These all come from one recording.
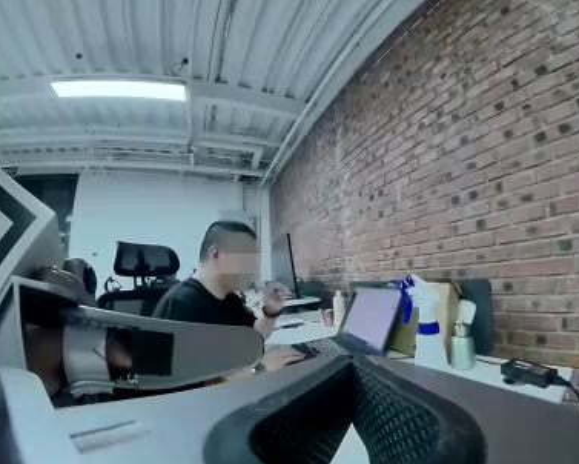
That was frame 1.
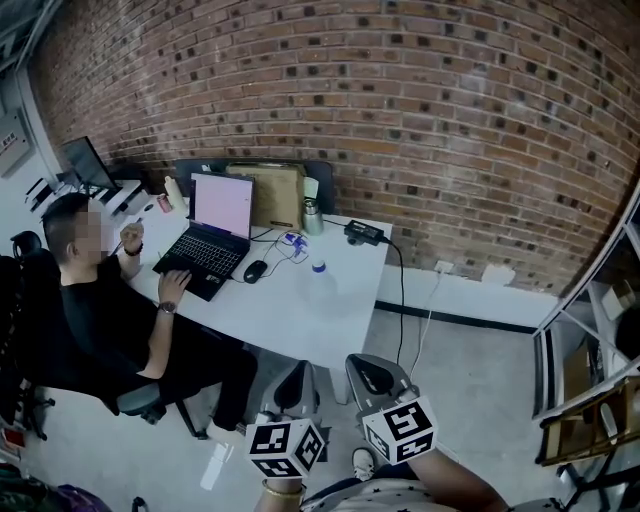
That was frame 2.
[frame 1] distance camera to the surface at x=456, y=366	46.6 centimetres.
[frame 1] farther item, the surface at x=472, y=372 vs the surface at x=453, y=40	The surface at x=453, y=40.
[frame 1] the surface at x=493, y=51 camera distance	52.0 centimetres.
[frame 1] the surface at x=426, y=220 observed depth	87.4 centimetres.
